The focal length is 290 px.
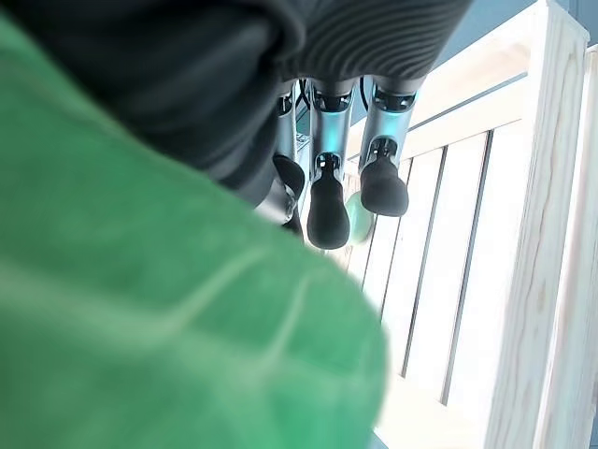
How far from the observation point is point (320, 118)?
0.134 metres

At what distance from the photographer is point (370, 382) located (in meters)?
0.085

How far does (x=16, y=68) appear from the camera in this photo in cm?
4.9

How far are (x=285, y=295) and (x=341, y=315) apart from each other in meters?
0.030

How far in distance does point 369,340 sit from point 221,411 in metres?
0.049

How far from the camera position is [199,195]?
6.4 centimetres

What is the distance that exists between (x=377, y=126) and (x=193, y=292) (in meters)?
0.112

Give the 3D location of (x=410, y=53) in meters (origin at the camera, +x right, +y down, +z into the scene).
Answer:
(0.031, -0.045, 0.073)

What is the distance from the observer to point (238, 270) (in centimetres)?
6.9

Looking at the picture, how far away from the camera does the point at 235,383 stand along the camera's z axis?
63mm

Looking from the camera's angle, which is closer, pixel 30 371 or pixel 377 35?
pixel 30 371

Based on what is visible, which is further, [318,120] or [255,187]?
[318,120]

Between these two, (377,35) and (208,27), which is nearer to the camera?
(208,27)

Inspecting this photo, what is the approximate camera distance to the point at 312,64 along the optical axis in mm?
70

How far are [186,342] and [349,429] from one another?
0.050m

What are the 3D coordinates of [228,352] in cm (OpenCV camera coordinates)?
(-1.2, 2.5, 6.5)

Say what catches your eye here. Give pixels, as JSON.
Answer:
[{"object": "green leaf", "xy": [140, 308]}]

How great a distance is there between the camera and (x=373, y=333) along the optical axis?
92mm
